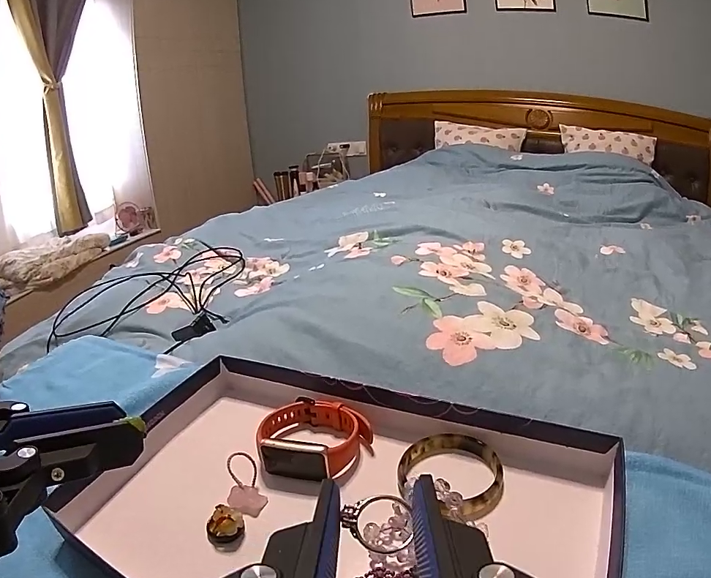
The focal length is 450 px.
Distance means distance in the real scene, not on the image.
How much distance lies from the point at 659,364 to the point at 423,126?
6.354 feet

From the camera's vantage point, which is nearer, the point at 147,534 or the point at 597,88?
the point at 147,534

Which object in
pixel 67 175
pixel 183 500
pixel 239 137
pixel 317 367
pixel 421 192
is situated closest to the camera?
pixel 183 500

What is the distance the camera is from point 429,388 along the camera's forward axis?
447 mm

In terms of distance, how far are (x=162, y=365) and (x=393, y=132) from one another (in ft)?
6.963

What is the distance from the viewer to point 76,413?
0.502ft

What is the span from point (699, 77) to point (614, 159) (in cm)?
72.1

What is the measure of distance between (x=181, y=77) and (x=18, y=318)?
1.589 metres

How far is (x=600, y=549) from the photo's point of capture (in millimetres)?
171

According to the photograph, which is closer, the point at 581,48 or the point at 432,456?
the point at 432,456

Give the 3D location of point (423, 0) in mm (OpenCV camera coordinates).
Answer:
(326, -1557, 2008)

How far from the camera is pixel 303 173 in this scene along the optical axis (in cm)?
251.5

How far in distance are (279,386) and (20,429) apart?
20.1cm

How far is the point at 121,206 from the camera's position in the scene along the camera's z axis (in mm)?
2403

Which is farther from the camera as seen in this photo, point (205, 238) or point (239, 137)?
point (239, 137)

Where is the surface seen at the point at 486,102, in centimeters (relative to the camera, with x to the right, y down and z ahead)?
(61.1, -92.9, 199.0)

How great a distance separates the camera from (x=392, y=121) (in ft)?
7.449

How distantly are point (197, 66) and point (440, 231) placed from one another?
2.287m

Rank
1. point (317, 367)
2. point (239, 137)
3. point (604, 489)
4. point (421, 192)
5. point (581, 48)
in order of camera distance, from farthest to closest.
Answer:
1. point (239, 137)
2. point (581, 48)
3. point (421, 192)
4. point (317, 367)
5. point (604, 489)

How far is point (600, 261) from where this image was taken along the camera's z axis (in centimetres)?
84.9

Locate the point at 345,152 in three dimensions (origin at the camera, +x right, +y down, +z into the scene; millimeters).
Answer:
(-61, -802, 2546)

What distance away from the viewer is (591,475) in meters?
0.220

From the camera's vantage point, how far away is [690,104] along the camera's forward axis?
1.525 meters
